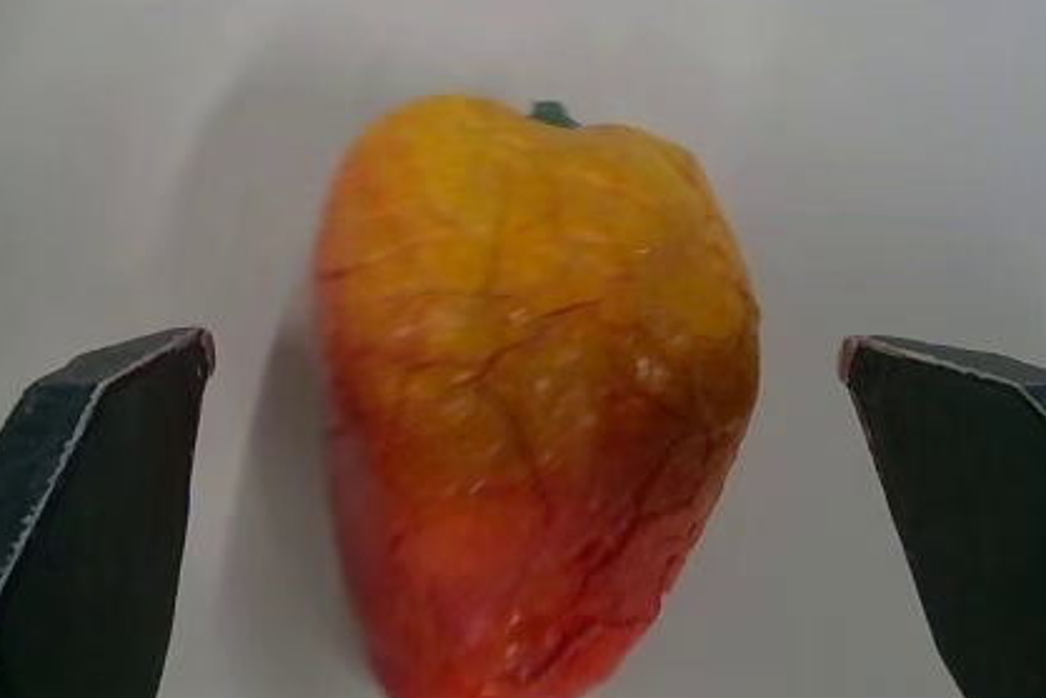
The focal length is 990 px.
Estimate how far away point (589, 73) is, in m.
0.158
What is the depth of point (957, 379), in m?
0.083
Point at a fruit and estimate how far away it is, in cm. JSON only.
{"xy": [531, 396], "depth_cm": 9.5}
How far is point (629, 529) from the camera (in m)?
0.098
